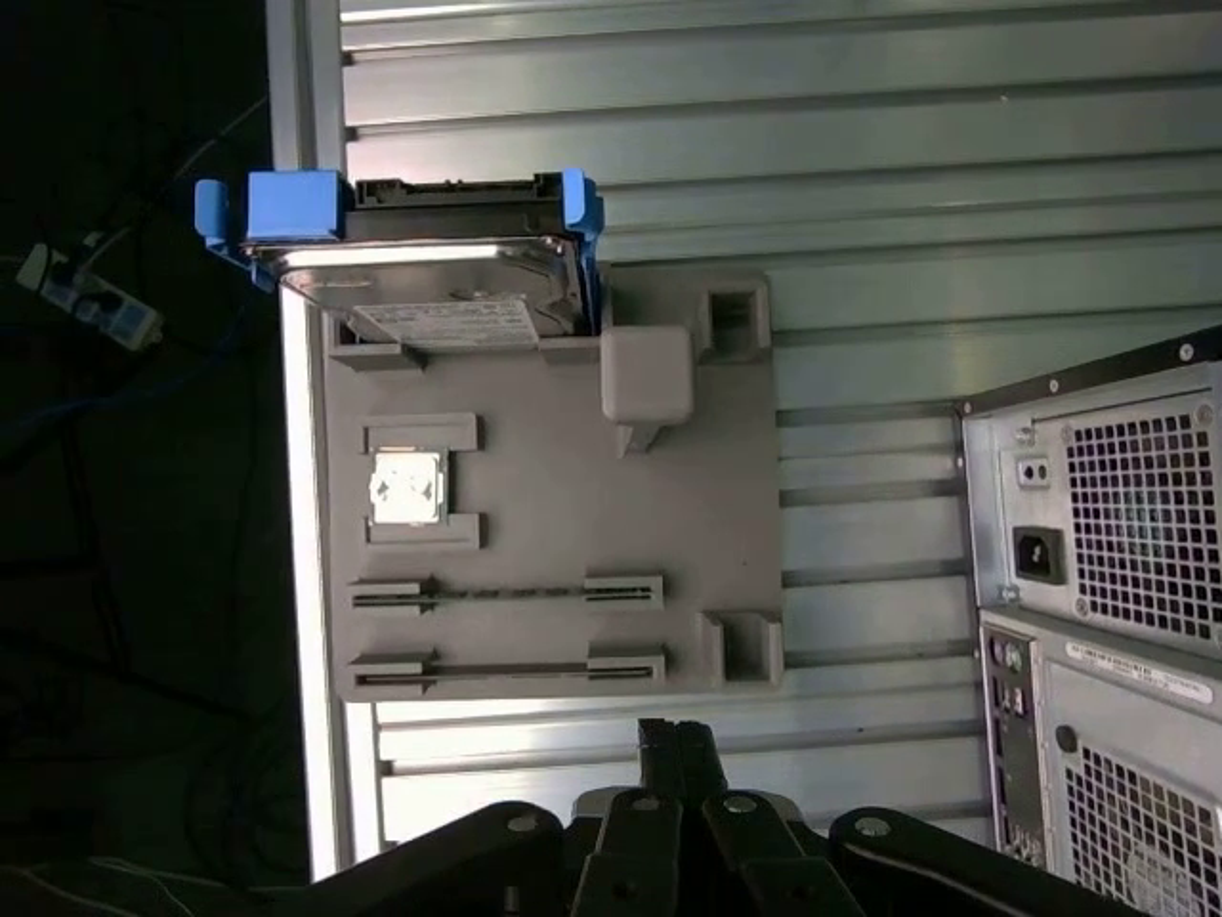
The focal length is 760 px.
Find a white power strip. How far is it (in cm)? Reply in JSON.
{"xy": [90, 300], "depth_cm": 117.3}
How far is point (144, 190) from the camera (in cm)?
121.7
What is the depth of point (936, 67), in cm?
38.2
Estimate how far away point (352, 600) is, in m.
0.345
